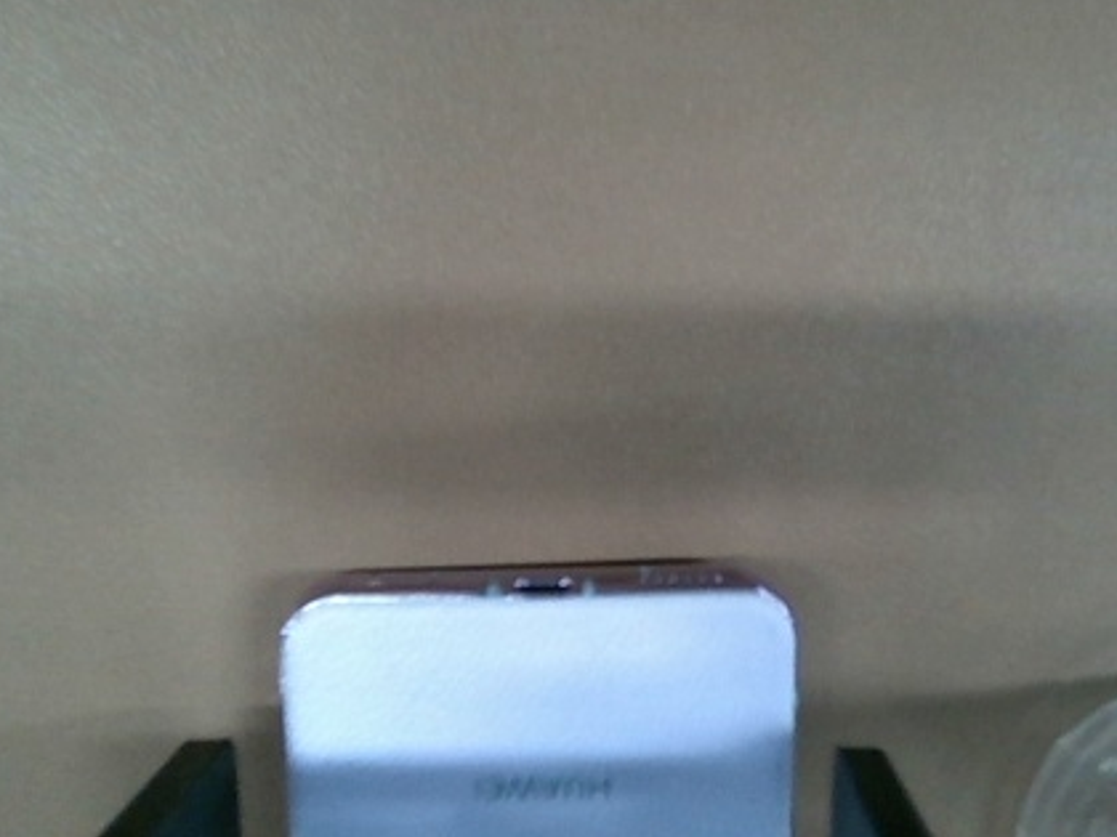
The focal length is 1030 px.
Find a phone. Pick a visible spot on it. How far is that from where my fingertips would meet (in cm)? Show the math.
Where the fingertips would meet: pixel (545, 774), depth: about 16.4 cm
Phone: pixel (543, 755), depth: about 15.2 cm
Forward = object depth - fingertip depth = 15.2 - 16.4 = -1.2 cm
Right of the fingertips: about 0.1 cm
Down from the fingertips: about -0.7 cm
Total distance = sqrt(forward^2 + right^2 + down^2) = sqrt((-1.2)^2 + 0.1^2 + (-0.7)^2) = 1.4 cm
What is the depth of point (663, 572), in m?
0.165
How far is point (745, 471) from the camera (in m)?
0.170
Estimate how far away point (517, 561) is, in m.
0.167
